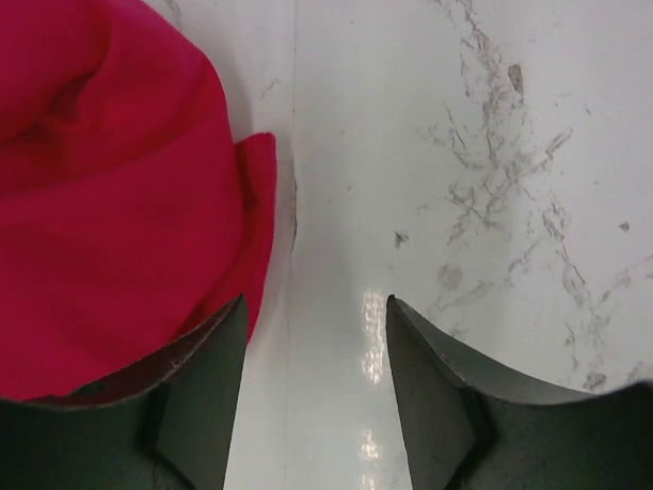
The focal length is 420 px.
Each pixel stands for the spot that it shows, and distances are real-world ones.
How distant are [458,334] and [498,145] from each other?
0.098 metres

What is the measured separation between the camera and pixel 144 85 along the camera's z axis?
0.519ft

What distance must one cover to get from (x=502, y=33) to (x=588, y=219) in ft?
0.343

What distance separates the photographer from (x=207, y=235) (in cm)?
17.5

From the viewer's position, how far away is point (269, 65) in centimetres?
20.2

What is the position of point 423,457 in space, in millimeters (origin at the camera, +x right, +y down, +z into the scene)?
(23, 51, 98)

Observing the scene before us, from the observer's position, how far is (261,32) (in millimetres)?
202

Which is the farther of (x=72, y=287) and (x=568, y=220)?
(x=568, y=220)

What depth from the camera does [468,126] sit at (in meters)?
0.210

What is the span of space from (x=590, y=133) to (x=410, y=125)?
95 mm

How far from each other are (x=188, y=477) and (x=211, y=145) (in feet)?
0.423

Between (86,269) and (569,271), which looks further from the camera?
(569,271)

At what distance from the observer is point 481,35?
0.210 metres

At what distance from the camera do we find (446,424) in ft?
0.261

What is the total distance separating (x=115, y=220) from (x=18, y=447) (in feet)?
0.440

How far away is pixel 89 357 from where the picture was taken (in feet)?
0.517

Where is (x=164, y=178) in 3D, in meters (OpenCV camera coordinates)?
(-0.065, -0.027, 0.167)

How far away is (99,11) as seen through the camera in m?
0.138

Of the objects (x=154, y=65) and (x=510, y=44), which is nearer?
(x=154, y=65)

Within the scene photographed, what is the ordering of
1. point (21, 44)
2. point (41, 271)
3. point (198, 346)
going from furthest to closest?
1. point (41, 271)
2. point (21, 44)
3. point (198, 346)

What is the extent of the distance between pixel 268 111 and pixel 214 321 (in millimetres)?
121

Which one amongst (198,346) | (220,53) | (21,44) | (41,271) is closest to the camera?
(198,346)

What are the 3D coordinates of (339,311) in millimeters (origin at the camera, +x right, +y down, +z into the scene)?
(7, 33, 206)
